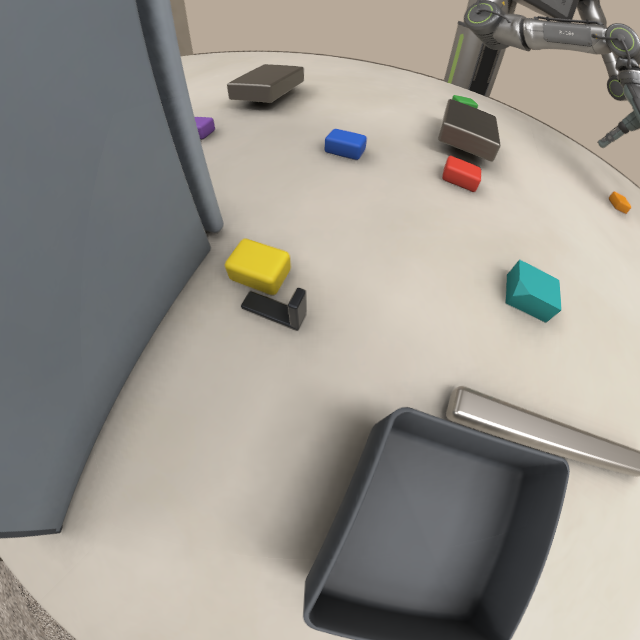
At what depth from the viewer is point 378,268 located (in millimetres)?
281

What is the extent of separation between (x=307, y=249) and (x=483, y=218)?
0.732ft

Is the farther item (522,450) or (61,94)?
(522,450)

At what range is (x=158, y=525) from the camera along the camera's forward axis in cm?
17.2

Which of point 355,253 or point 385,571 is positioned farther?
point 355,253

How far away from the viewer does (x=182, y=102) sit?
0.528 feet

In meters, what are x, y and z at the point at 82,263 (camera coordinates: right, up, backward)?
(-0.144, 0.034, -0.144)

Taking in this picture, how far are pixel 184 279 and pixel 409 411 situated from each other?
0.722ft

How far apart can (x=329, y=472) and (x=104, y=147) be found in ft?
0.84

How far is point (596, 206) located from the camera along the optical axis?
37.8cm

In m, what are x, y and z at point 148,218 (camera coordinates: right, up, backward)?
(-0.123, 0.073, -0.186)

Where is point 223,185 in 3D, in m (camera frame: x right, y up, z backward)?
(-0.118, 0.164, -0.335)

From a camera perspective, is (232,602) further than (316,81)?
No

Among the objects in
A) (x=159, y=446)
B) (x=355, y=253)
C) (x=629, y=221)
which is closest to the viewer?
(x=159, y=446)

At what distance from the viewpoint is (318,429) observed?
0.702 feet

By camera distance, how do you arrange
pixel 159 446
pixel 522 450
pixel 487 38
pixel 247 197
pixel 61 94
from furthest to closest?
pixel 487 38, pixel 247 197, pixel 159 446, pixel 522 450, pixel 61 94

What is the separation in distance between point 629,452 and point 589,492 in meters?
0.07

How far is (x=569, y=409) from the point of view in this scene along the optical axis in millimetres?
217

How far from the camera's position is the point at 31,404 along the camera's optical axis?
0.410 ft

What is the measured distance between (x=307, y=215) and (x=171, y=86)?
0.19 m

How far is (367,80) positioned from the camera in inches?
20.84

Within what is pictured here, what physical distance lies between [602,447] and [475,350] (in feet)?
0.56

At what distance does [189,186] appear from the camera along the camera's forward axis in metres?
0.23
